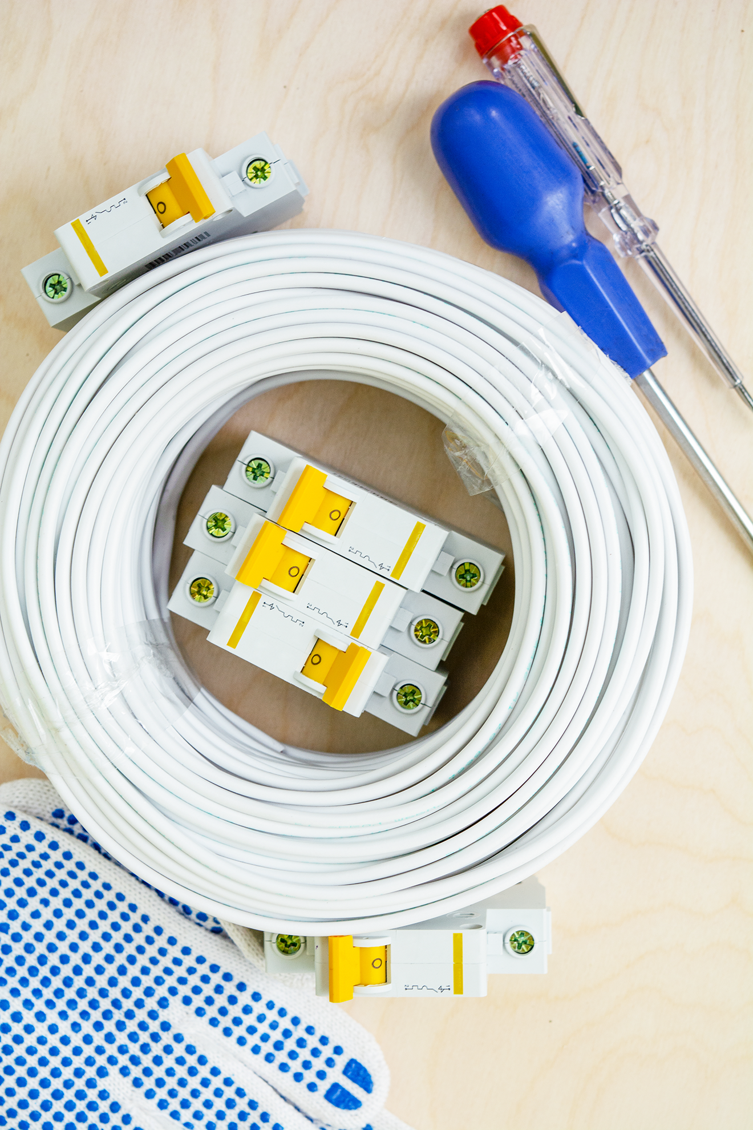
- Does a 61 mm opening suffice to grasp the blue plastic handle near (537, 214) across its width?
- Yes.
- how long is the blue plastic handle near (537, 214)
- 98 mm.
